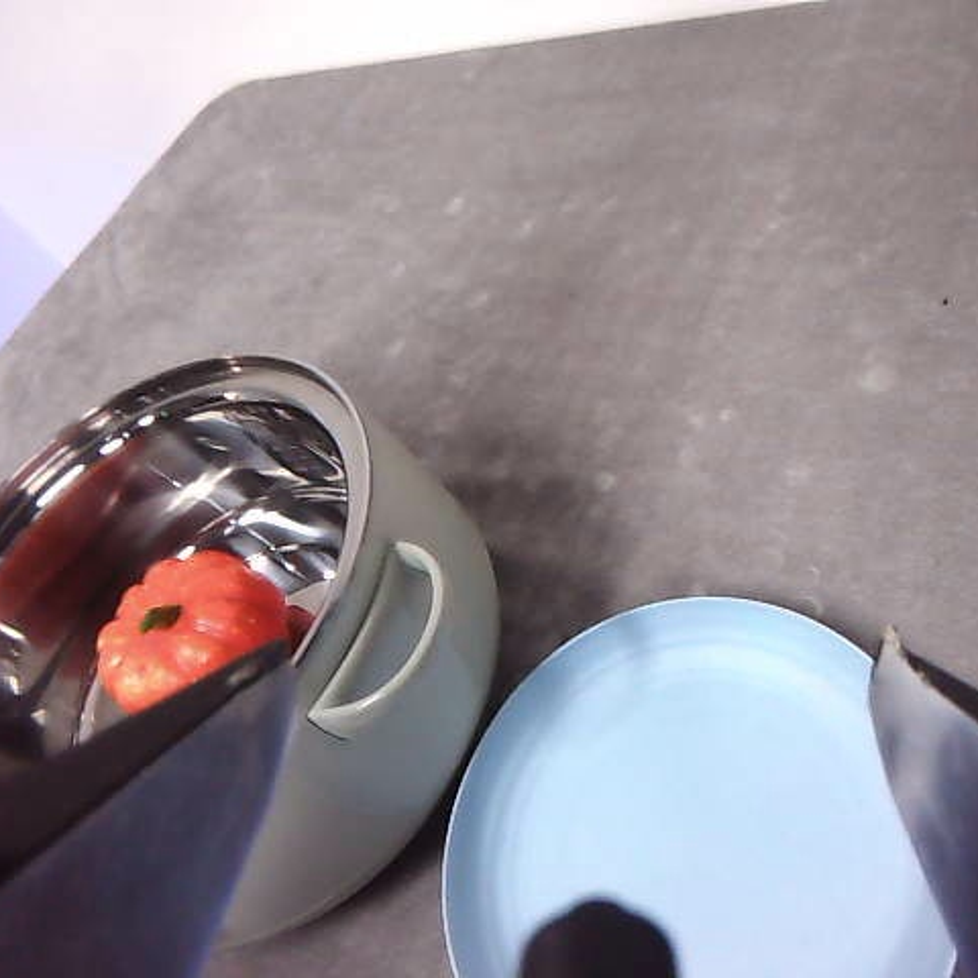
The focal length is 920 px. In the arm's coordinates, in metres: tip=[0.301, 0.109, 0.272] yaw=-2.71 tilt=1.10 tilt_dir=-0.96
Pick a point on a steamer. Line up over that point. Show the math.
Steamer: pixel (355, 675)
Spot straight below the gripper: below the picture
Gap right in the picture: about -0.136 m
Gap up in the picture: about 0.095 m
Picture right, in the arm's axes = (cos(yaw), sin(yaw)) = (cos(-2.71), sin(-2.71)) = (-0.908, -0.418)
Picture up, in the arm's axes = (-sin(yaw), cos(yaw)) = (0.418, -0.908)
Move = gap right * picture right + gap up * picture up = -0.136 * (-0.908, -0.418) + 0.095 * (0.418, -0.908) = (0.163, -0.029) m
Target = tip + move = (0.301, 0.109) + (0.163, -0.029) = (0.464, 0.080) m
Distance to move = sqrt(0.163^2 + (-0.029)^2) = 0.166 m
Already lined up (within 0.02 m)? 0.166 >= 0.02, so no
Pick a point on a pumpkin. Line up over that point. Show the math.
Pumpkin: pixel (188, 626)
Spot straight below the gripper: below the picture
Gap right in the picture: about -0.228 m
Gap up in the picture: about 0.139 m
Picture right, in the arm's axes = (cos(yaw), sin(yaw)) = (cos(-2.71), sin(-2.71)) = (-0.908, -0.418)
Picture up, in the arm's axes = (-sin(yaw), cos(yaw)) = (0.418, -0.908)
Move = gap right * picture right + gap up * picture up = -0.228 * (-0.908, -0.418) + 0.139 * (0.418, -0.908) = (0.265, -0.031) m
Target = tip + move = (0.301, 0.109) + (0.265, -0.031) = (0.566, 0.078) m
Distance to move = sqrt(0.265^2 + (-0.031)^2) = 0.267 m
Already lined up (within 0.02 m)? 0.267 >= 0.02, so no
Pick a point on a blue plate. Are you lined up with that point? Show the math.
Blue plate: pixel (701, 783)
Spot straight below the gripper: below the picture
Gap right in the picture: about -0.032 m
Gap up in the picture: about 0.085 m
Picture right, in the arm's axes = (cos(yaw), sin(yaw)) = (cos(-2.71), sin(-2.71)) = (-0.908, -0.418)
Picture up, in the arm's axes = (-sin(yaw), cos(yaw)) = (0.418, -0.908)
Move = gap right * picture right + gap up * picture up = -0.032 * (-0.908, -0.418) + 0.085 * (0.418, -0.908) = (0.065, -0.064) m
Target = tip + move = (0.301, 0.109) + (0.065, -0.064) = (0.366, 0.045) m
Distance to move = sqrt(0.065^2 + (-0.064)^2) = 0.091 m
Lined up (within 0.02 m)? 0.091 >= 0.02, so no
